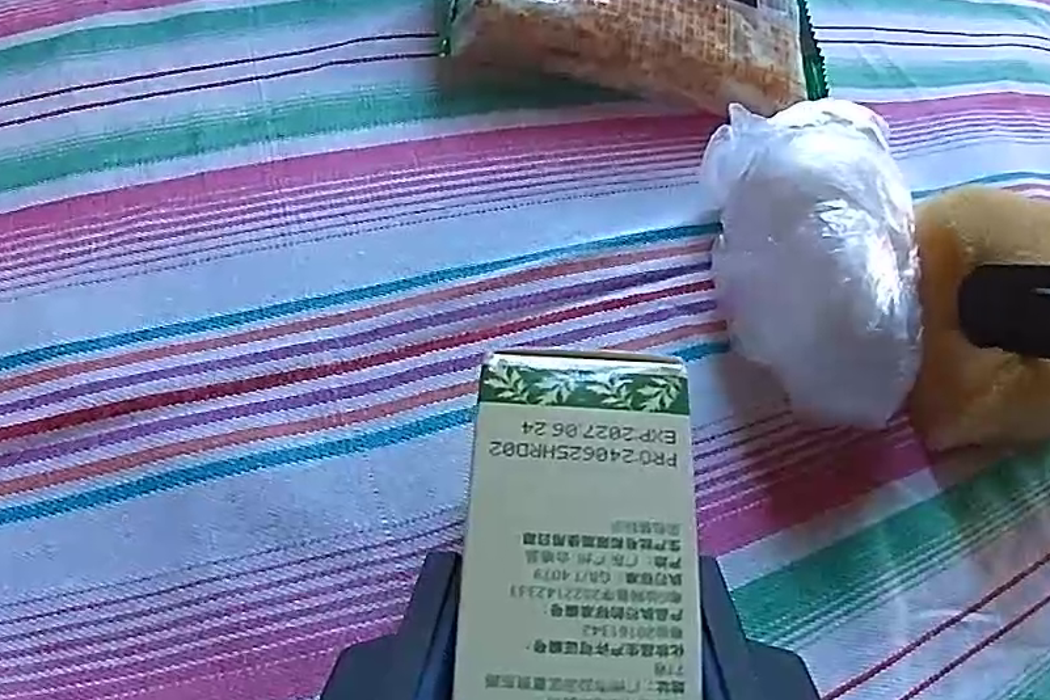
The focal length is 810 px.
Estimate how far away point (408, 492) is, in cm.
13.2
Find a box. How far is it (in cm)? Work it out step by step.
Location: (577, 603)
Opposite edges: (459, 608), (699, 615)
Apparent span = √((699 - 459)² + (615 - 608)²) = 240 px
Actual span ≈ 2.9 cm
Distance = focal length · actual span / apparent span = 810 · 2.9 / 240 = 9.8 cm
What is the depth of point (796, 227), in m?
0.147
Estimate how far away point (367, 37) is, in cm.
19.3
